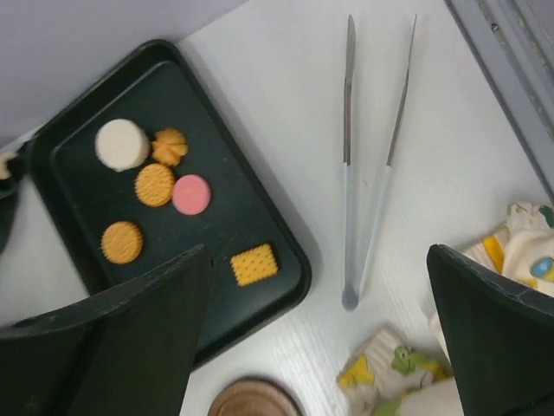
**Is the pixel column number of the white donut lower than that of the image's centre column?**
yes

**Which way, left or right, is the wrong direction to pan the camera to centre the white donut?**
right

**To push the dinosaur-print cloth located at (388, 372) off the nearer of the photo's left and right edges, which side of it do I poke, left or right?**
left

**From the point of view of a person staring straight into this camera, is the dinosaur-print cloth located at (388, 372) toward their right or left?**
left

